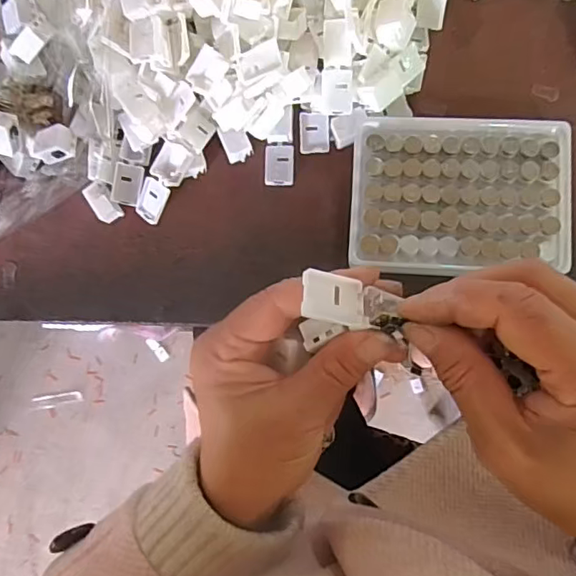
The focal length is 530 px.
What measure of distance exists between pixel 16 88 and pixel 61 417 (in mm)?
879

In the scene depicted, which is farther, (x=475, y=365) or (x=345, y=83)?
(x=345, y=83)

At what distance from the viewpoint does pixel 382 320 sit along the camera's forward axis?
0.707 ft

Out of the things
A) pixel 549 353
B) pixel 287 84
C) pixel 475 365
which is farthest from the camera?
pixel 287 84

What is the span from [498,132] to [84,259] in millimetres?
285

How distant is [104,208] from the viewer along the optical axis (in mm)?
359

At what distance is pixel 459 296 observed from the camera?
19.7 cm

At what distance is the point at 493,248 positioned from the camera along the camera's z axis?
0.318m

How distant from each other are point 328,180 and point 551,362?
216 millimetres

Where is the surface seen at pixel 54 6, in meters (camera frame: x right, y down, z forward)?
(-0.149, -0.180, 0.340)

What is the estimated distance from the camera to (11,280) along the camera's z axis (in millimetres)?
371

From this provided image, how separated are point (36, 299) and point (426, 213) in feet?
0.879

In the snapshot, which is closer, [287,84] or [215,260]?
[287,84]

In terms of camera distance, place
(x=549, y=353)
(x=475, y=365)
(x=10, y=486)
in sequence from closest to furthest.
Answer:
(x=549, y=353) < (x=475, y=365) < (x=10, y=486)

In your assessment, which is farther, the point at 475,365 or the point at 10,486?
the point at 10,486

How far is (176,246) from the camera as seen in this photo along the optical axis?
0.365 meters

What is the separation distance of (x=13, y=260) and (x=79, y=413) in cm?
79.5

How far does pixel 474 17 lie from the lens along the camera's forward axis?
367 mm

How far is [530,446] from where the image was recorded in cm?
19.3

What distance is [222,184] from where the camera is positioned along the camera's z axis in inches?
14.46

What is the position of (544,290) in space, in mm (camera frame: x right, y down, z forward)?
(93, 1, 193)

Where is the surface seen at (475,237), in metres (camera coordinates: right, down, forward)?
(0.113, -0.030, 0.322)

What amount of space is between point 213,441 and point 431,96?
0.268 m
